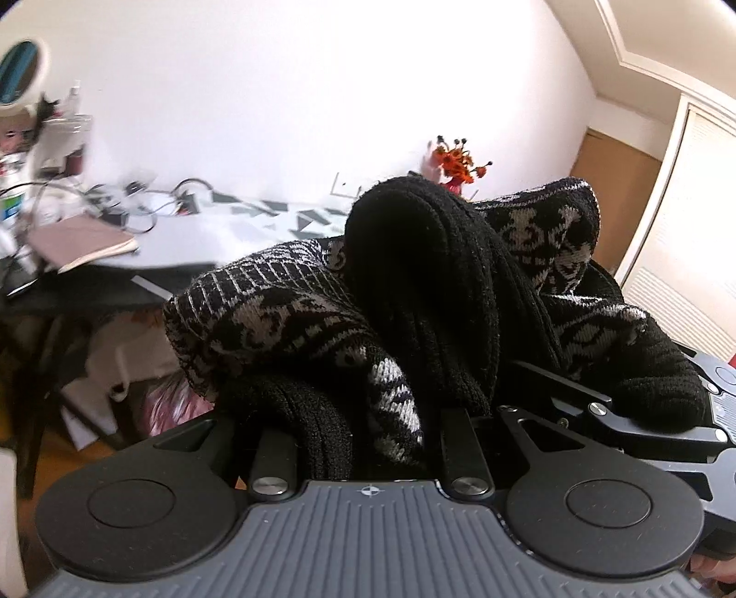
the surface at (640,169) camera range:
1.8 metres
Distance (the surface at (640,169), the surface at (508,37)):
1.5 metres
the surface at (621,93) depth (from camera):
1.7 metres
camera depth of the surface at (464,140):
1.5 metres
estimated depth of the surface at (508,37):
1.3 metres
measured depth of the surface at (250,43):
0.8 metres
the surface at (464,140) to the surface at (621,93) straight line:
1.7 metres
